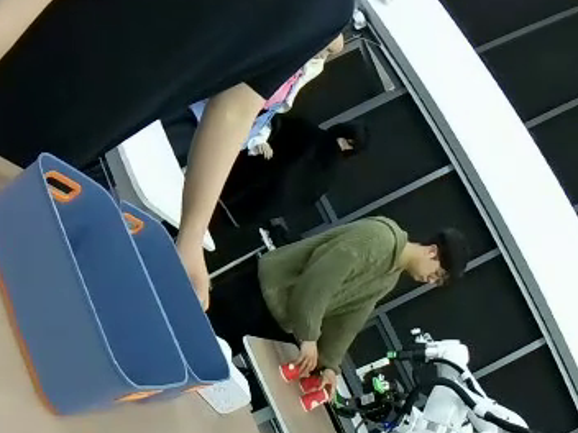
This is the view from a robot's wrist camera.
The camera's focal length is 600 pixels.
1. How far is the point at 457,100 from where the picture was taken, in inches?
Approximately 192.4 inches
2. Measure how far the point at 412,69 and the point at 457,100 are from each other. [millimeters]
Approximately 478 millimeters
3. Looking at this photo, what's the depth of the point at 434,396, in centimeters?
Approximately 122.5 centimeters
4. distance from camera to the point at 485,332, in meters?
Approximately 4.417 meters
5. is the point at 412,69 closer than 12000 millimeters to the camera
Yes
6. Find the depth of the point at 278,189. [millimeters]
Approximately 3603 millimeters
